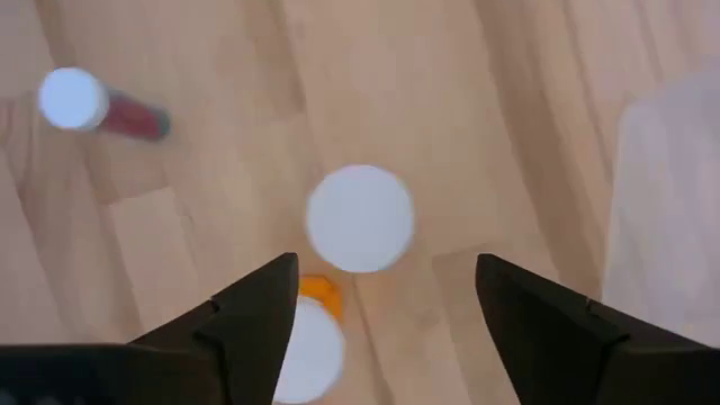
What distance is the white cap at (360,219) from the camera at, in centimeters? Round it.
15 cm

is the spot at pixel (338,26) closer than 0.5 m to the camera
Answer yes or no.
yes

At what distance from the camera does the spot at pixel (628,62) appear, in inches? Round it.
8 in

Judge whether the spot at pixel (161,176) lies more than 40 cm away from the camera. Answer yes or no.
no

